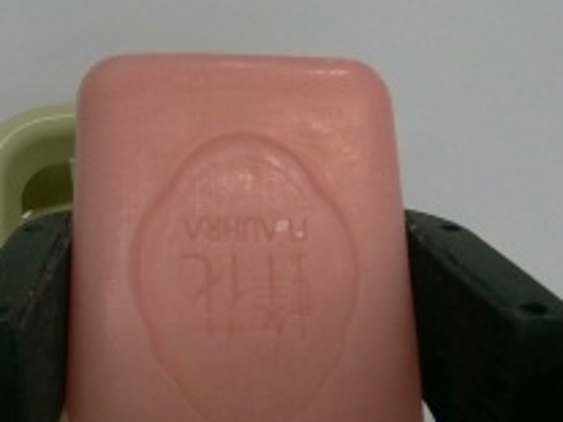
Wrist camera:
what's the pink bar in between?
two dark gripper fingers
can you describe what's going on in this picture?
a pink, rounded bar that looks like soap is held up close to the camera between two dark gripper fingers. it has an oval-like outline and upside-down lettering pressed into its face. part of a pale green container shows behind it on the left, against a plain light grey background.
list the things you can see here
pink soap-like bar, pale green container, dark gripper fingers
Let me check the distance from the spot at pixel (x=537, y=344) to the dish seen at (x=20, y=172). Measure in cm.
approx 11.4 centimetres
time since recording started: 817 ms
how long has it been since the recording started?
it's been 817 ms since the recording started.
